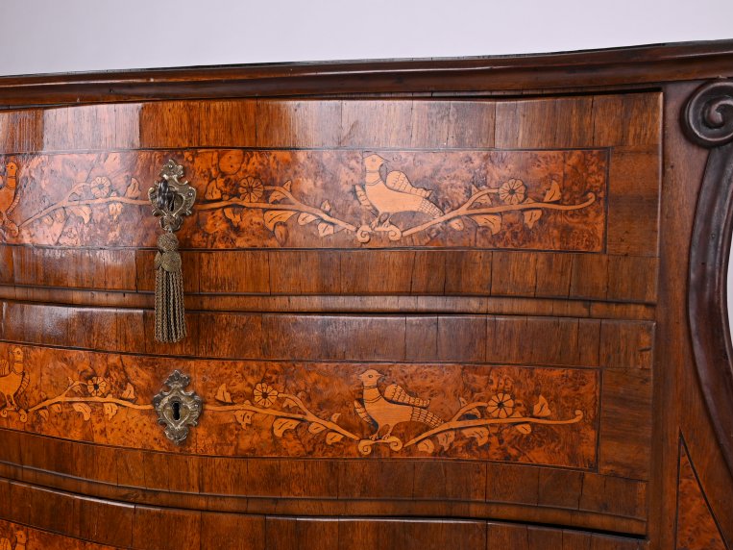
the decorative metal fitting at (177,407)_width ... 1.6 in
required jaw opening for the tassel at (169,291) ... 0.9 in
measured depth of the decorative metal fitting at (177,407) ... 41.7 in
